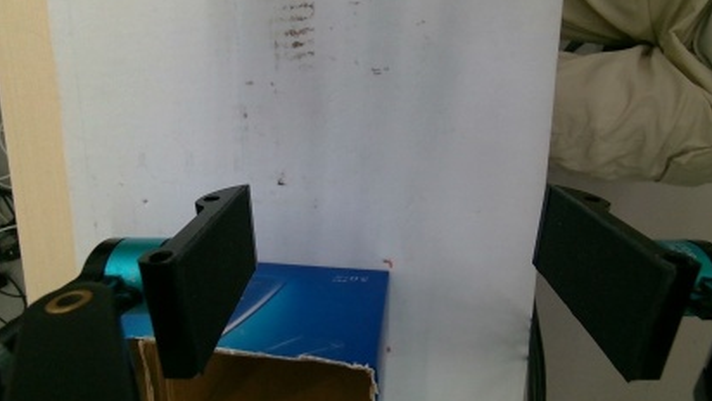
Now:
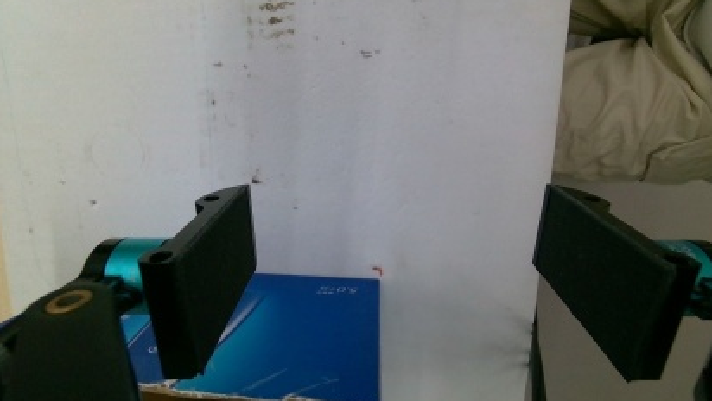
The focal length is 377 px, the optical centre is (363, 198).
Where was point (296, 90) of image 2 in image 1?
[316, 104]
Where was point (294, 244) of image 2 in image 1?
[314, 239]
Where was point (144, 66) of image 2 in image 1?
[188, 85]
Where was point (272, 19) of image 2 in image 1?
[295, 43]
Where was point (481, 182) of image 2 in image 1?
[481, 184]
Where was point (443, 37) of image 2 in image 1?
[444, 55]
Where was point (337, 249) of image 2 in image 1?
[352, 244]
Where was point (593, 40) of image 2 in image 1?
[605, 48]
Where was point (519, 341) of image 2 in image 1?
[519, 334]
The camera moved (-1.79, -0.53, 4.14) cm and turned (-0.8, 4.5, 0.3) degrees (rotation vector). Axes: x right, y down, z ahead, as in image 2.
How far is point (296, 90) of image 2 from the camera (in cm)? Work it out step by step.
Match in image 1: (316, 104)
Lens distortion: small
Without the rotation = (316, 104) rotated by (0.8, -4.5, -0.3) degrees = (285, 97)
Disparity in x = 285 - 296 = -11 px
Pixels from centre = 285 - 363 = -78 px
Depth = (focal length * move right - pixels from centre * move ahead) / disparity = (377 * (-1.79) - (-78) * 4.14) / (-11) = (-674.83 - (-322.92)) / (-11) = -351.91 / (-11) = 32.0 cm
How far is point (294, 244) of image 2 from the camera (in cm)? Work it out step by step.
Match in image 1: (314, 239)
Lens distortion: small
Without the rotation = (314, 239) rotated by (0.8, -4.5, -0.3) degrees = (284, 235)
Disparity in x = 284 - 294 = -10 px
Pixels from centre = 284 - 363 = -79 px
Depth = (focal length * move right - pixels from centre * move ahead) / disparity = (377 * (-1.79) - (-79) * 4.14) / (-10) = (-674.83 - (-327.06)) / (-10) = -347.77 / (-10) = 34.8 cm
